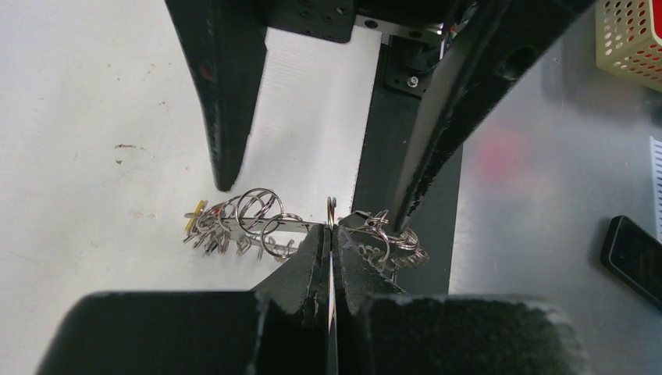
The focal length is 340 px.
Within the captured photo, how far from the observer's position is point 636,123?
1.719 feet

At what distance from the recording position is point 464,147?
16.67 inches

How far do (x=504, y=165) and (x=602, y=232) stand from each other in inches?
6.81

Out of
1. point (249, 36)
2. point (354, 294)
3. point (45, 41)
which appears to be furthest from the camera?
point (45, 41)

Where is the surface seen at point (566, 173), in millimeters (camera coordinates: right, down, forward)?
(317, -24, 461)

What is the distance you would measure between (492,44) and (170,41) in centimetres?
35.6

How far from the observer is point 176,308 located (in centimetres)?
3.3

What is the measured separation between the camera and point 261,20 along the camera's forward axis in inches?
5.85

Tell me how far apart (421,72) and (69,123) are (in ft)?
1.245

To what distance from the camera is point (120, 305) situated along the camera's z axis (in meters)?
0.033

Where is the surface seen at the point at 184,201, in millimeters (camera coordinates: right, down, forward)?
(-144, 10, 323)

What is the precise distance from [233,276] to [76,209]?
14.9 cm

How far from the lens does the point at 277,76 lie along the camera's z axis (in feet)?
1.231

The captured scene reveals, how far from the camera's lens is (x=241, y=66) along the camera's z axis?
130mm

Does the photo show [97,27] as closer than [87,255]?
No

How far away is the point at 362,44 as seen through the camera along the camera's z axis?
415 mm

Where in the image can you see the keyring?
(261, 223)
